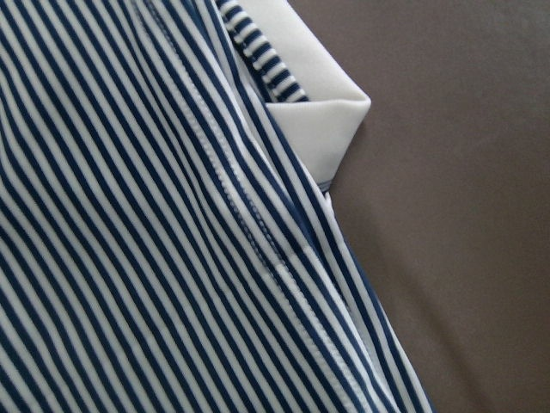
Query: Point (291, 156) — depth? No need to be exact.
Result: 16 centimetres
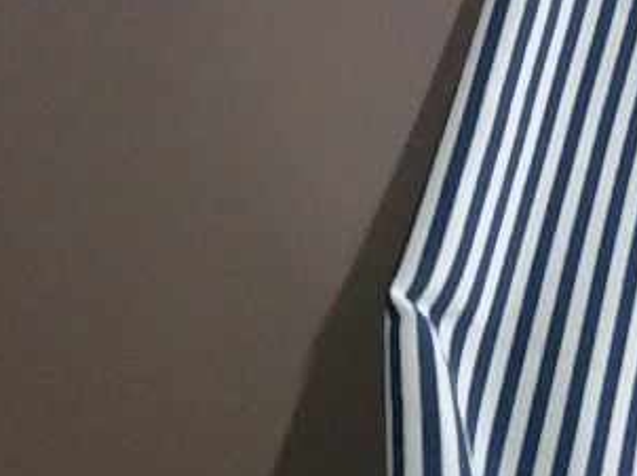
Query: Point (344, 350) — depth? No need to be exact.
Result: 20 centimetres
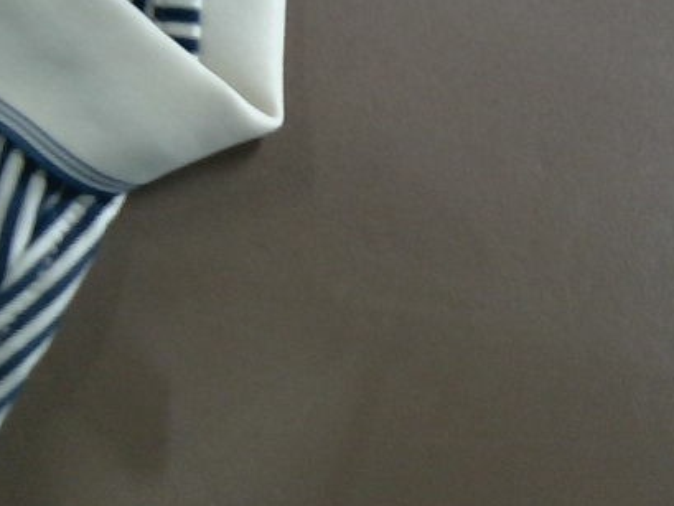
Query: Point (216, 50) — depth? No need to be exact.
Result: 17 centimetres
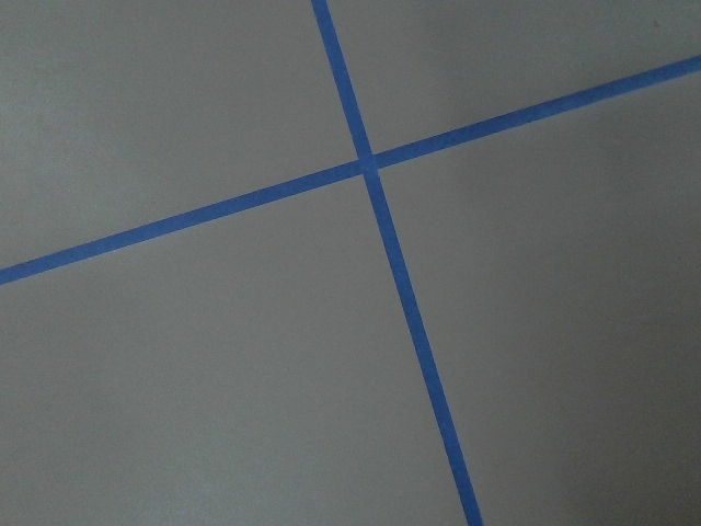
Query: Point (441, 439) — depth? No need to be exact.
Result: 33 centimetres
